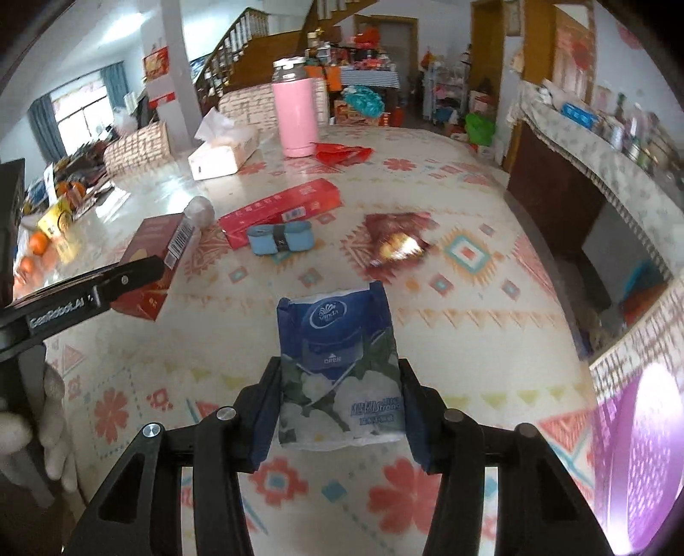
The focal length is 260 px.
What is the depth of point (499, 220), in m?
0.274
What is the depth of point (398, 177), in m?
0.345
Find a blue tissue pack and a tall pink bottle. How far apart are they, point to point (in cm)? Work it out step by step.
Blue tissue pack: pixel (340, 383), depth ≈ 10.0 cm
Tall pink bottle: pixel (293, 87), depth ≈ 31.1 cm
Difference in the image plane ≈ 36.4 cm
Depth difference = 31.1 − 10.0 = 21.1 cm
Total distance = √(difference in the image plane² + depth difference²) = √(36.4² + 21.1²) = 42.1 cm
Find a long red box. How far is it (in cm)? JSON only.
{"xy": [314, 197], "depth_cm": 27.3}
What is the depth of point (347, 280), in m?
0.226
